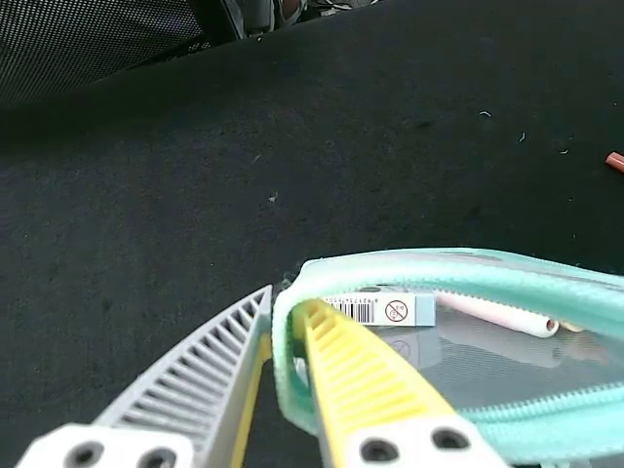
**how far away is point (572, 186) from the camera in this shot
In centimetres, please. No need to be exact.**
27 cm or so.

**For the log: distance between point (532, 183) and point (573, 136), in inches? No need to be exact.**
It comes to 2 in.

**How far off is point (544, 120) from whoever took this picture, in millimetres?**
Roughly 292 mm.

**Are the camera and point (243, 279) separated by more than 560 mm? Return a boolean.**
false

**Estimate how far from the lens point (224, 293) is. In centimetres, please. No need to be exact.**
About 28 cm from the camera.

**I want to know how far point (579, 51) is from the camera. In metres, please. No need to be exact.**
Roughly 0.31 m from the viewpoint.

